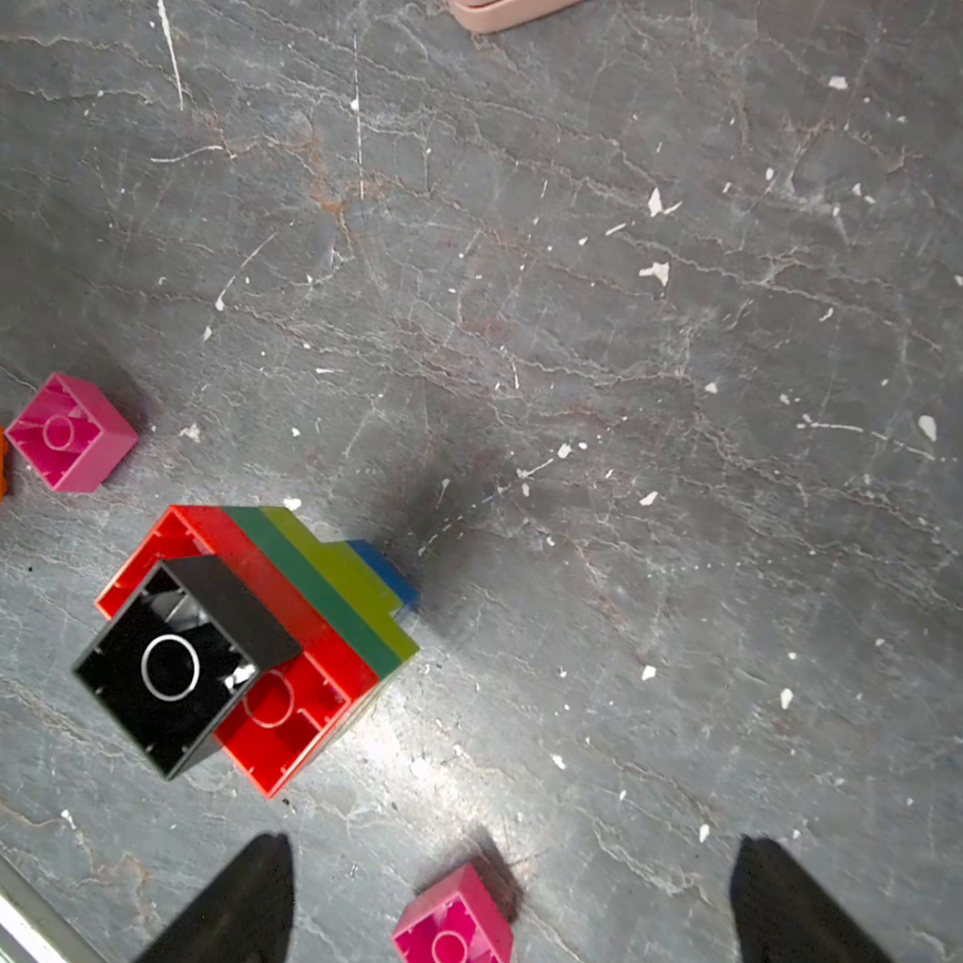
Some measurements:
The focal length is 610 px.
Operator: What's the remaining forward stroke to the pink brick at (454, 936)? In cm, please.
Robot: Around 7.5 centimeters to go.
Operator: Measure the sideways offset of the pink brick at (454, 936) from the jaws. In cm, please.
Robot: 2.6 centimeters left or so.
